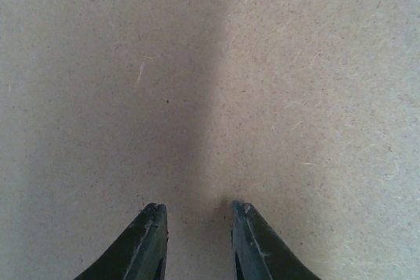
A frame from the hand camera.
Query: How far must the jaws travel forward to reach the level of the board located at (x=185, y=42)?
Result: 36 mm.
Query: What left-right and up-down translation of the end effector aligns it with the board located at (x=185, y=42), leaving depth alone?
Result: Left by 5 mm, up by 46 mm.
